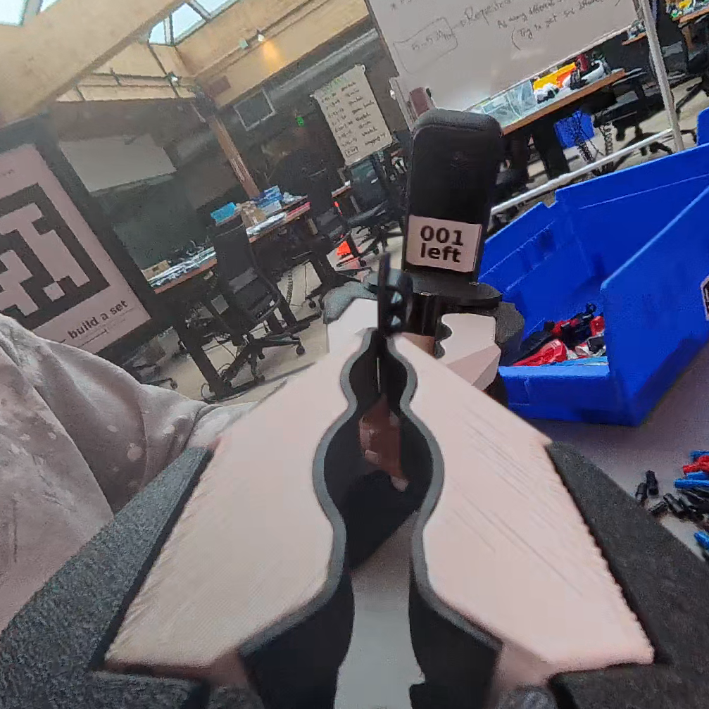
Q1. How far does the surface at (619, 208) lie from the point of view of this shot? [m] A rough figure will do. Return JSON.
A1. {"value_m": 0.57}

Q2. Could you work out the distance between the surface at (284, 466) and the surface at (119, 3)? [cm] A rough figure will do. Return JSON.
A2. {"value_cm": 630}

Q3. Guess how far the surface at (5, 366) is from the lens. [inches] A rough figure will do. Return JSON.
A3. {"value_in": 15}

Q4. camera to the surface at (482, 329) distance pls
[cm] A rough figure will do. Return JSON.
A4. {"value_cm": 25}

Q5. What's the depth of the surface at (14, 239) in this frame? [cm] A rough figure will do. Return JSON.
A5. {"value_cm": 76}

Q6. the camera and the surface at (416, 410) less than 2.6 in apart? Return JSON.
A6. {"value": false}

